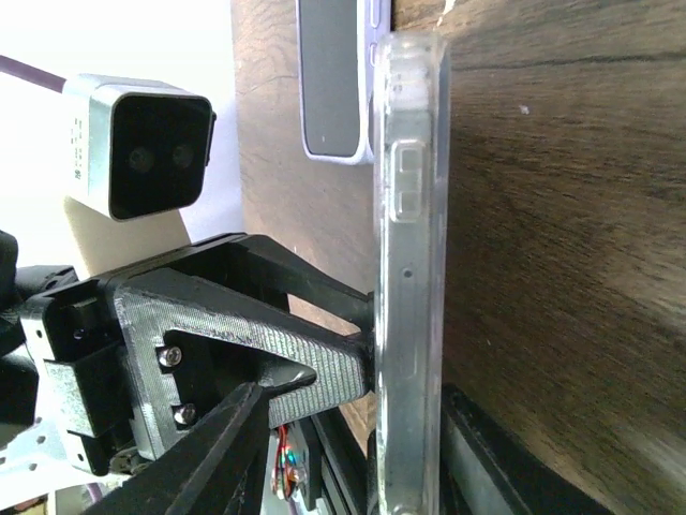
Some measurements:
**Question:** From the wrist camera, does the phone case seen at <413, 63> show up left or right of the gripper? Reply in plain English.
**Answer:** The phone case seen at <413, 63>? right.

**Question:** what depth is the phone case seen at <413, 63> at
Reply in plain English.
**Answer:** The depth is 2.6 inches.

